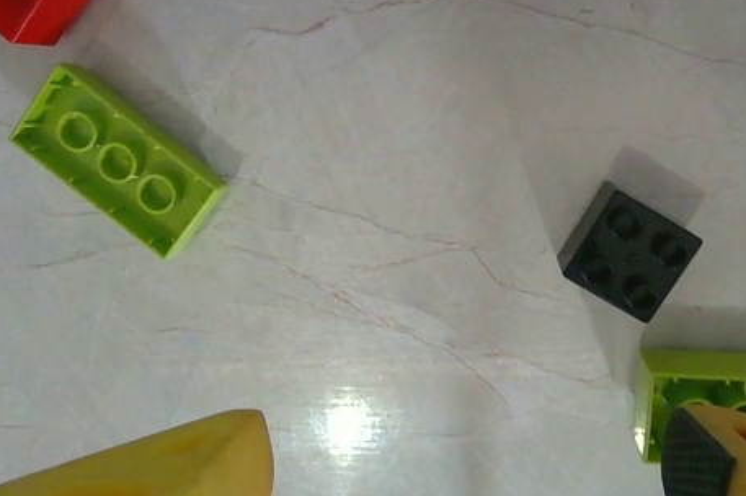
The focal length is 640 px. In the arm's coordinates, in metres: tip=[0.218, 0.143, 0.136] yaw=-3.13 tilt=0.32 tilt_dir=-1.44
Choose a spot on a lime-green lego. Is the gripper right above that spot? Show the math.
Lime-green lego: at (79, 126)
Spot straight below the gripper: (480, 253)
Gap right in the picture ≈ -0.130 m
Gap up in the picture ≈ 0.045 m
Picture right, in the arm's axes = (cos(yaw), sin(yaw)) = (cos(-3.13), sin(-3.13)) = (-1.000, -0.012)
Picture up, in the arm's axes = (-sin(yaw), cos(yaw)) = (0.012, -1.000)
Move = gap right × picture right + gap up × picture up = -0.130 × (-1.000, -0.012) + 0.045 × (0.012, -1.000) = (0.131, -0.043) m
New position = tip + move = (0.218, 0.143) + (0.131, -0.043) = (0.349, 0.100) m
Length of the move = √(0.131² + (-0.043)²) = 0.138 m
Lined up (within 0.02 m)? 0.138 ≥ 0.02, so no
